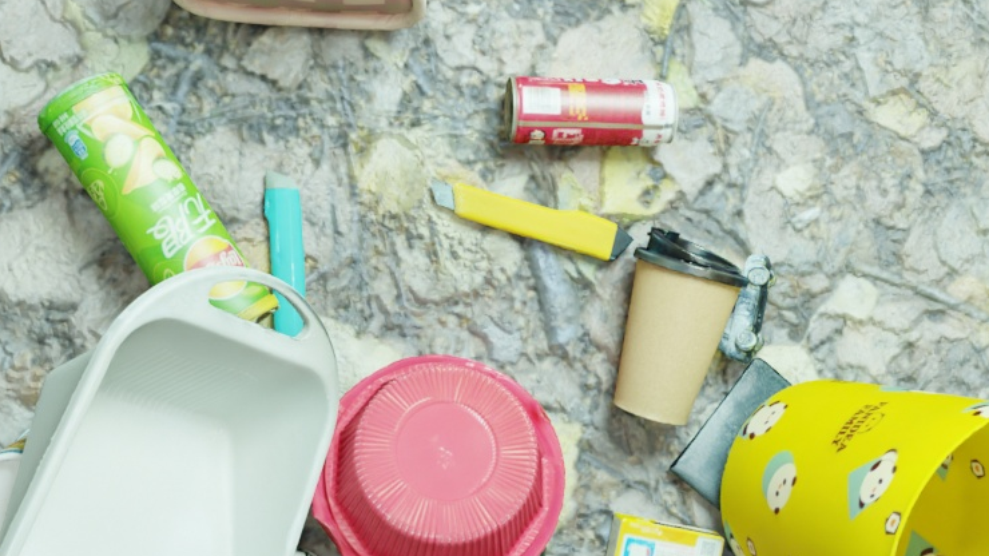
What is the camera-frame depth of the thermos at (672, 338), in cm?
96.7
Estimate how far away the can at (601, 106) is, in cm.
97.8
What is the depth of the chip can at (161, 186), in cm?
91.2
